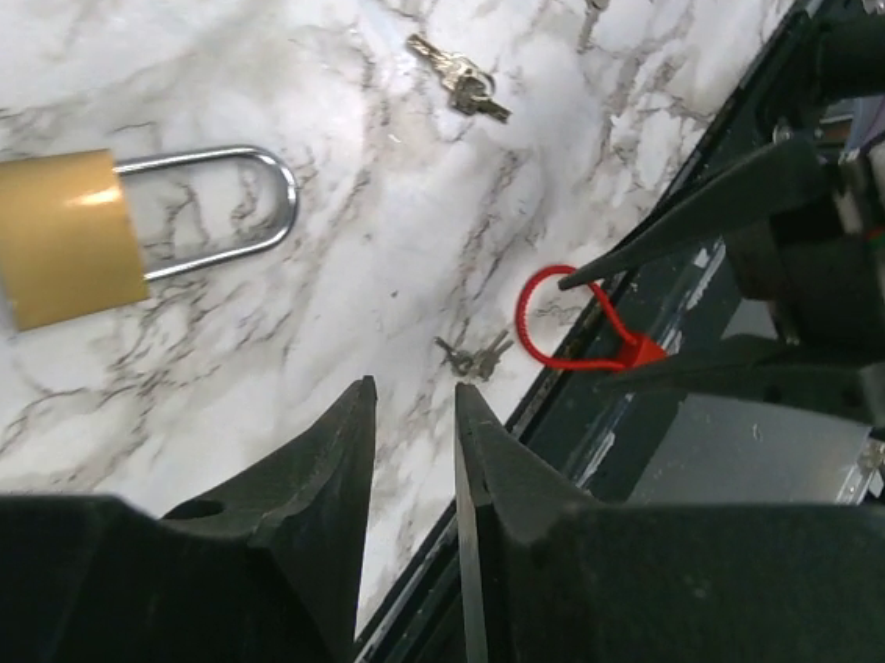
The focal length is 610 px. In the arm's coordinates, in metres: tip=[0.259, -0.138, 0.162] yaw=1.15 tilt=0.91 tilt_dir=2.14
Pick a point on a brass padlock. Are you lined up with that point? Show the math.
Brass padlock: pixel (53, 213)
Spot straight below the gripper: (233, 324)
Offset right in the image ≈ -0.065 m
Offset up in the image ≈ 0.047 m
Image right, in the arm's axes = (cos(yaw), sin(yaw)) = (cos(1.15), sin(1.15)) = (0.408, 0.913)
Image up, in the arm's axes = (-sin(yaw), cos(yaw)) = (-0.913, 0.408)
Move = offset right * image right + offset up * image up = -0.065 * (0.408, 0.913) + 0.047 * (-0.913, 0.408) = (-0.069, -0.040) m
Goal = tip + move = (0.259, -0.138) + (-0.069, -0.040) = (0.190, -0.178) m
Distance to move = sqrt((-0.069)^2 + (-0.040)^2) = 0.080 m
Lined up (within 0.02 m)? 0.080 >= 0.02, so no
